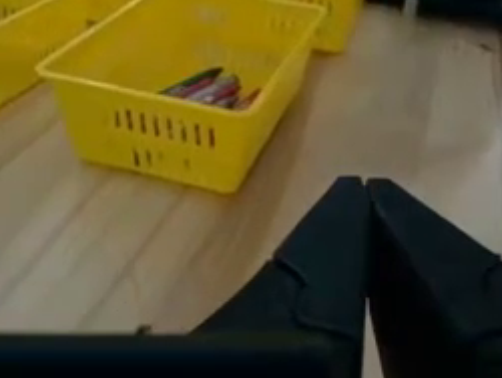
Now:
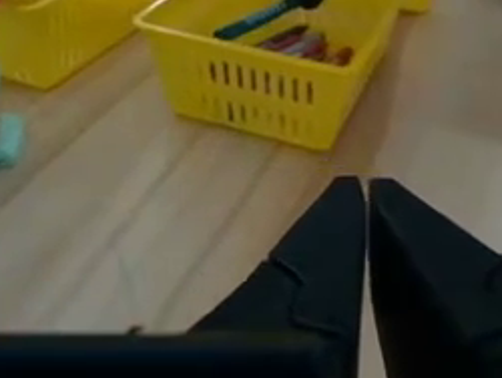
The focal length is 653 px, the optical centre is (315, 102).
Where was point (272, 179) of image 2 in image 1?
[176, 224]
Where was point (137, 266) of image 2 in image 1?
[31, 317]
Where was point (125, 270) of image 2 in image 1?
[18, 322]
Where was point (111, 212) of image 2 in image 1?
[8, 262]
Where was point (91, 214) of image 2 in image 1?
out of view
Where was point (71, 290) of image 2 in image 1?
out of view
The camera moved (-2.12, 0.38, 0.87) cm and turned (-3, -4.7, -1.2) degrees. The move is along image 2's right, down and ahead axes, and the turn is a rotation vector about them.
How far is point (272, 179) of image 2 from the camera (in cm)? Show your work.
In image 1: (176, 224)
Lens distortion: small
Without the rotation = (176, 224) rotated by (3, 4.7, 1.2) degrees = (230, 185)
Shift in x = 230 − 272 = -42 px
Pixels from centre = 230 − 315 = -85 px
Depth = (focal length × move right − pixels from centre × move ahead) ÷ shift = (653 × (-2.12) − (-85) × 0.87) ÷ (-42) = (-1384.36 − (-73.95)) ÷ (-42) = -1310.41 ÷ (-42) = 31.2 cm
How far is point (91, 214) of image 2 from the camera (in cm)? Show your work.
In image 1: out of view, so can't triangulate
Depth by eye ≈ 27.9 cm
